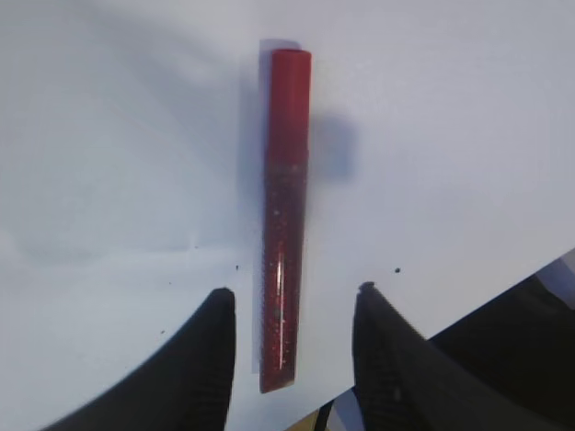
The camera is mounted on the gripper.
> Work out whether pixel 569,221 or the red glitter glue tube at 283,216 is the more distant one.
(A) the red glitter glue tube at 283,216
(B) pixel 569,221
(B)
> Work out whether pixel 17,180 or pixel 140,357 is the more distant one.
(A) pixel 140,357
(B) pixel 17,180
(A)
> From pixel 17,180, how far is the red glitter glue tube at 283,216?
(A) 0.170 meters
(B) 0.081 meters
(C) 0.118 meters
(B)
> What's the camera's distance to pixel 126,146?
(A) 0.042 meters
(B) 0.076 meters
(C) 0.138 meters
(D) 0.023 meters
(C)
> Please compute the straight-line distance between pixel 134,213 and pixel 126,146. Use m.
0.023 meters.
